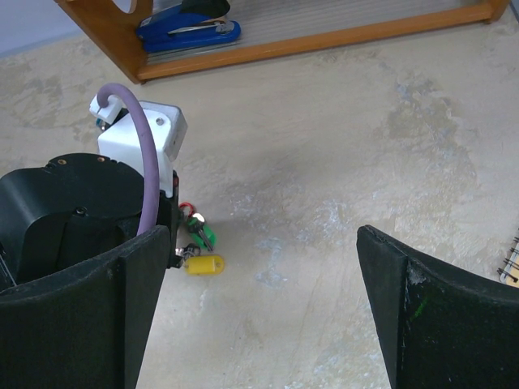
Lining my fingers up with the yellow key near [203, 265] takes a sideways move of 7.2 cm to the left.
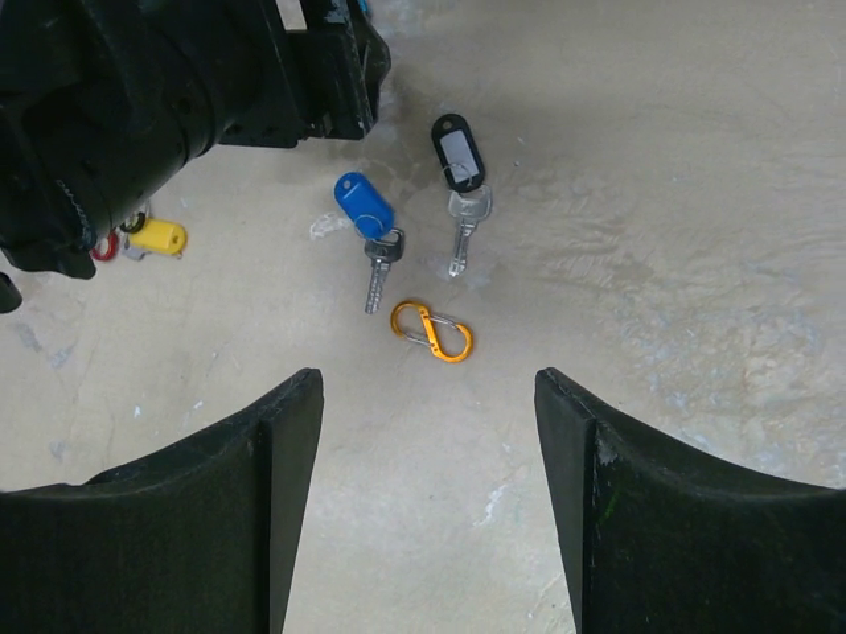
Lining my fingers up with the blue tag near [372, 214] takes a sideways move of 3.4 cm to the left.
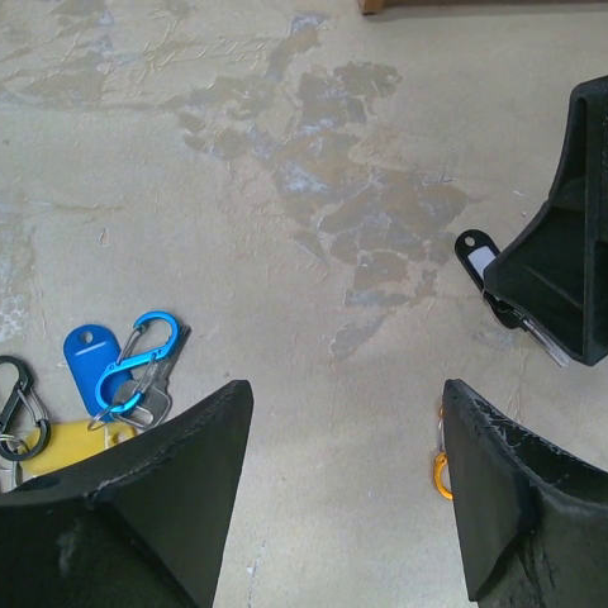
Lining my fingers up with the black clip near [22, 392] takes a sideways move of 15.3 cm to the left.
